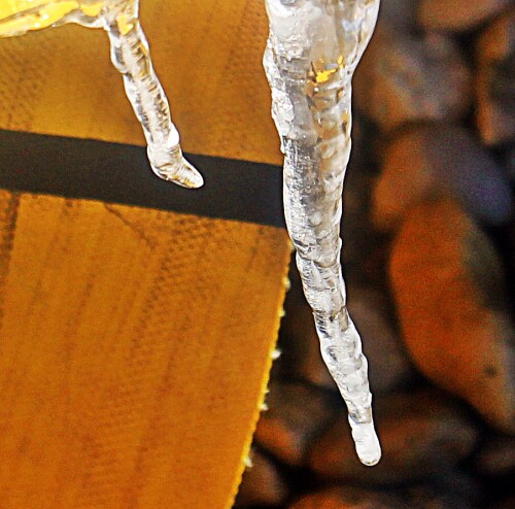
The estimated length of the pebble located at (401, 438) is 4.7 cm.
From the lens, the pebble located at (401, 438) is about 28.1 cm away.
